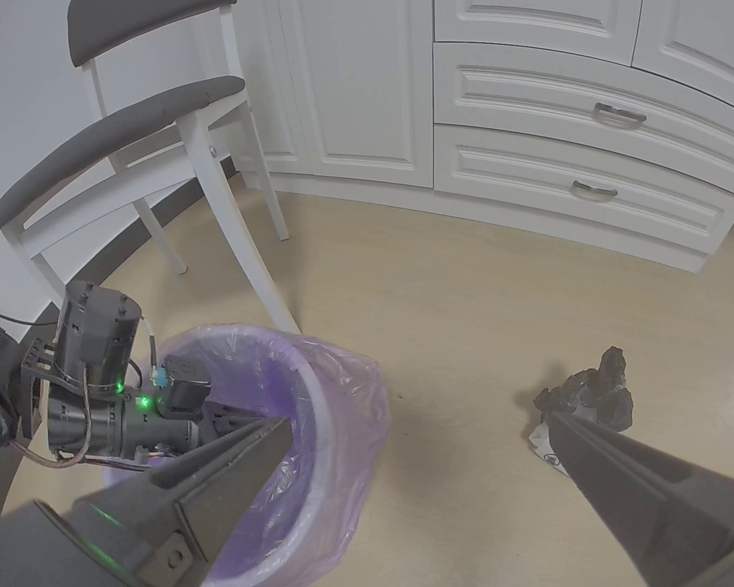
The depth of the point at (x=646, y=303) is 17.4 inches.
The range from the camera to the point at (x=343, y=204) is 34.6 inches.
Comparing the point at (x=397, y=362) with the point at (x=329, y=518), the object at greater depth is the point at (x=397, y=362).
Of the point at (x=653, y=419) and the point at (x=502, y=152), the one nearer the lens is the point at (x=653, y=419).
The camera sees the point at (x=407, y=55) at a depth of 19.0 inches.
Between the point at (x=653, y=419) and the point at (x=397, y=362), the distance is 18.4 inches.
